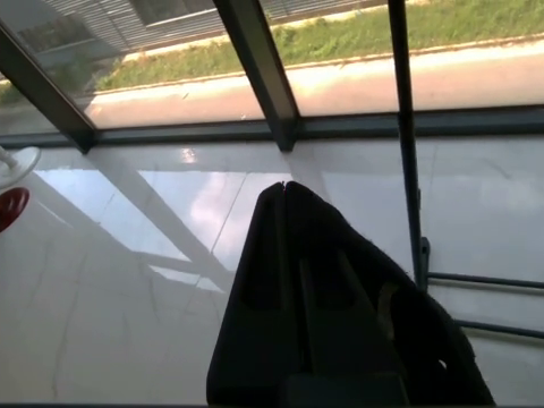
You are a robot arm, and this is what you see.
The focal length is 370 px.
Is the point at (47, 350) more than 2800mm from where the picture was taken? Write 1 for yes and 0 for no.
0

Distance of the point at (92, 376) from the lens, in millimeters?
1118mm

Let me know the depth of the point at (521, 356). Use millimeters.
859mm

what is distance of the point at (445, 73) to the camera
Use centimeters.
119.4cm

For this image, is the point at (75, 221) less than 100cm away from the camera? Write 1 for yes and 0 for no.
0

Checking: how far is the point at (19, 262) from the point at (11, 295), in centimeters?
14.9cm

